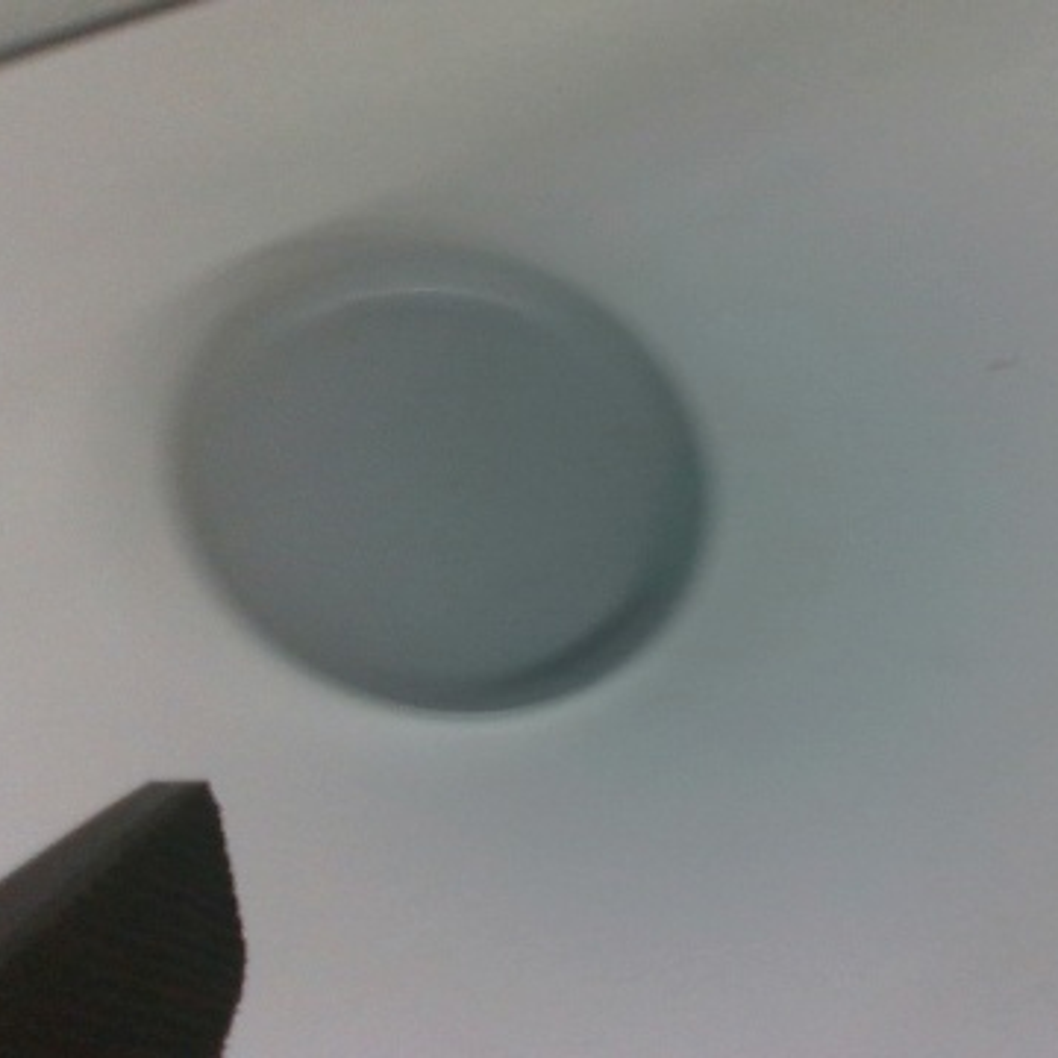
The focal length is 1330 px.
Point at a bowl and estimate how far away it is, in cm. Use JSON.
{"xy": [439, 480], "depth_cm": 48.5}
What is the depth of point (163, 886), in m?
0.105
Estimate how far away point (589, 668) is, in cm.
46.6
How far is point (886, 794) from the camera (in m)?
0.479
